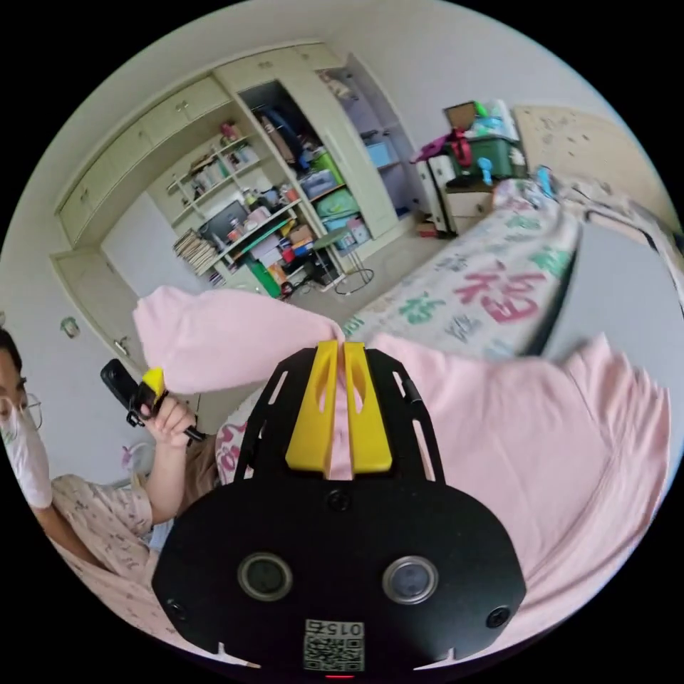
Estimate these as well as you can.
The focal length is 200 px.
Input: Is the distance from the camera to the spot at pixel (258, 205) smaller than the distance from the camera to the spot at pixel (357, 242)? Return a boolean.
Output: true
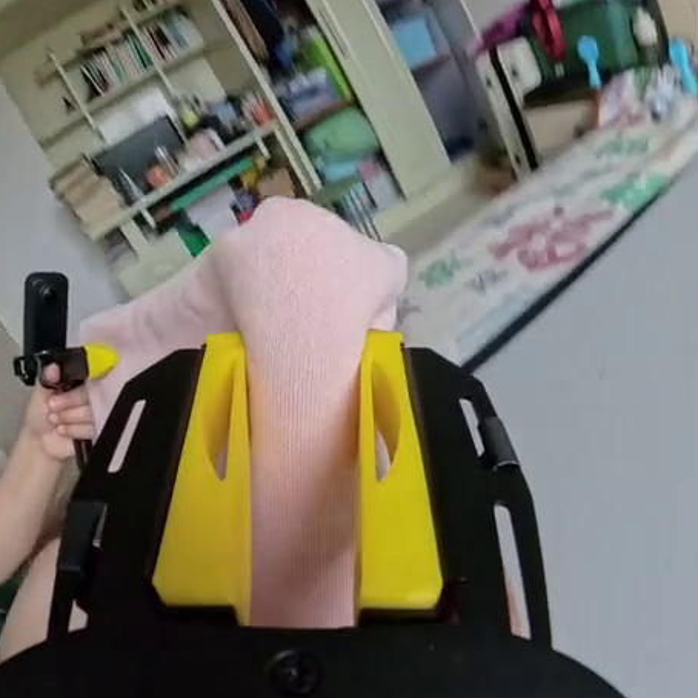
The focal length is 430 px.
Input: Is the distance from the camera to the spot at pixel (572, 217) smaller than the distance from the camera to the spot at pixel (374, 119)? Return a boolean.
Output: true
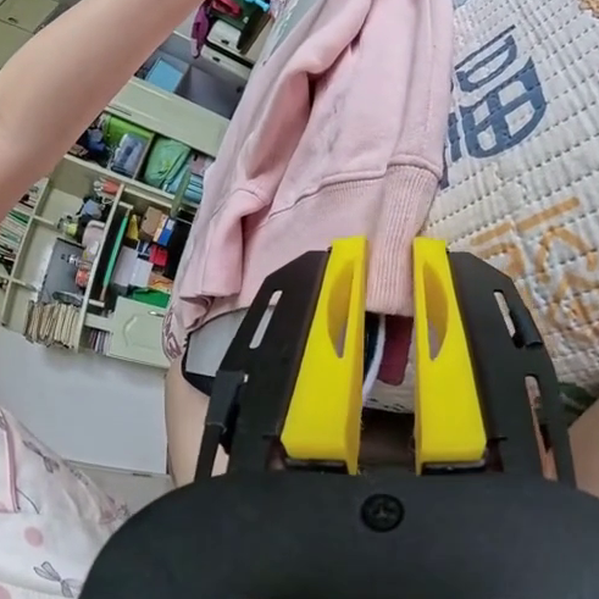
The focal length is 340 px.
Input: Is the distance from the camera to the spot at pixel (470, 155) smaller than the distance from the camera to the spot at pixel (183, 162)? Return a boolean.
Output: true
